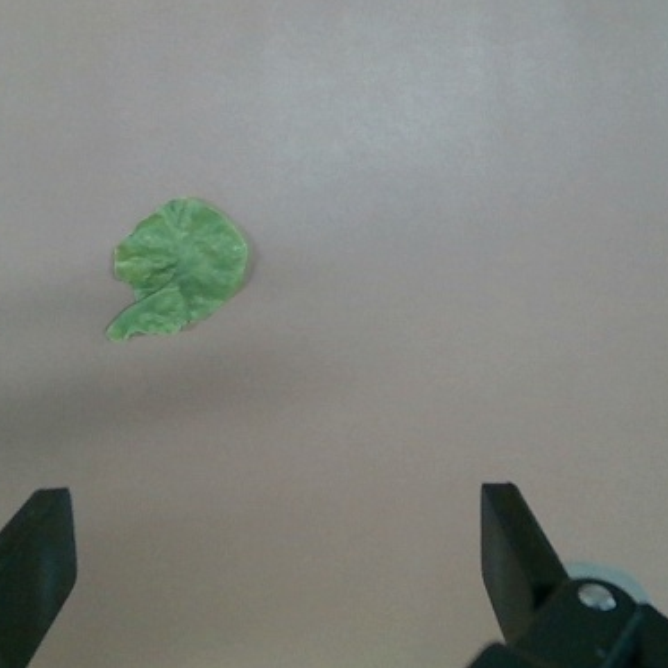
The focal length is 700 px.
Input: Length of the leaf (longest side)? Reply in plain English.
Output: The actual length of the leaf is close to 13.8 cm.
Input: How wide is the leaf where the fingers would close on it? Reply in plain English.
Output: Side to side, the width of the leaf is about 9.9 cm.
